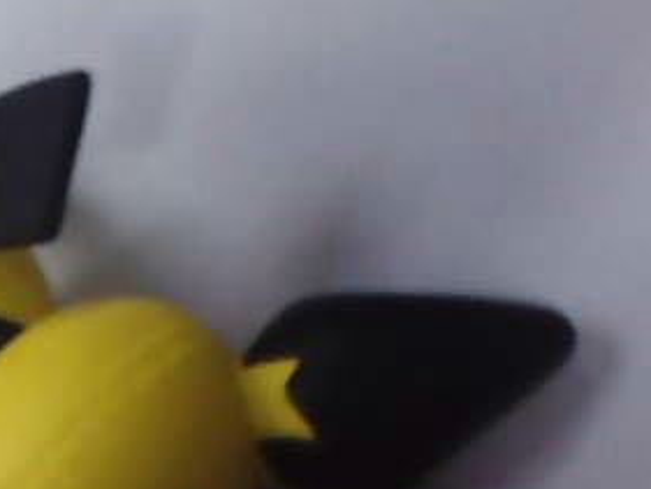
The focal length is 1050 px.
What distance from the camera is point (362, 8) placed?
0.12 metres

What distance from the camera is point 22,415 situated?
8.5cm

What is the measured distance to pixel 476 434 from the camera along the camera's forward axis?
103 mm

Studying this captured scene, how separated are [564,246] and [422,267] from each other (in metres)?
0.01

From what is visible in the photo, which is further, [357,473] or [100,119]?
[100,119]

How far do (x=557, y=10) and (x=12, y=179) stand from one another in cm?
6.3

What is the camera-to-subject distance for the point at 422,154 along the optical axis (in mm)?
118

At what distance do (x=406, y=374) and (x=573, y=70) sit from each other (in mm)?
42

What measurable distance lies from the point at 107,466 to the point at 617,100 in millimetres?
67

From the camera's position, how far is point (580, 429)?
0.362 feet

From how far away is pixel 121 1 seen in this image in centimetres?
12.6

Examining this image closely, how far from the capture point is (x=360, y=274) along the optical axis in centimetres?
11.6

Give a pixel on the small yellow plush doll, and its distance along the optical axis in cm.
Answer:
[63,457], 8.4 cm

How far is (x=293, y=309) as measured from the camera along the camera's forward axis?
10.4cm

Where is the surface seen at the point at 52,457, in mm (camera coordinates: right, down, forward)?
(-22, 17, 84)

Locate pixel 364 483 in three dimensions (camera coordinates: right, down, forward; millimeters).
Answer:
(3, 22, 99)

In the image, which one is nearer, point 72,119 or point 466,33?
point 72,119

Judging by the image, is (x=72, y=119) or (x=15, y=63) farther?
(x=15, y=63)
